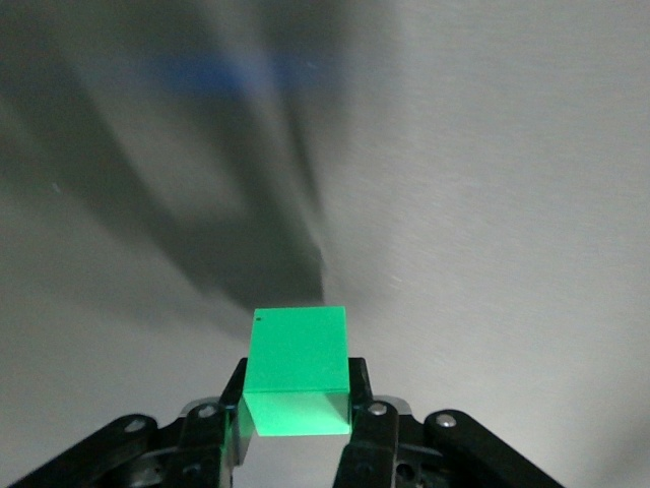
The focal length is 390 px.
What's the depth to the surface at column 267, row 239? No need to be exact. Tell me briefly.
Around 0.15 metres.
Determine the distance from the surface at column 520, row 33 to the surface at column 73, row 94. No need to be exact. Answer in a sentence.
I get 0.12 metres.
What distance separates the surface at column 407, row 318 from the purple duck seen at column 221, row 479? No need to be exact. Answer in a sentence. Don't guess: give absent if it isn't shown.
absent
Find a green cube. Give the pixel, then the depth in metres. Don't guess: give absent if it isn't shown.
column 298, row 371, 0.13 metres
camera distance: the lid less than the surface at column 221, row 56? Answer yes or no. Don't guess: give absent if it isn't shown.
absent
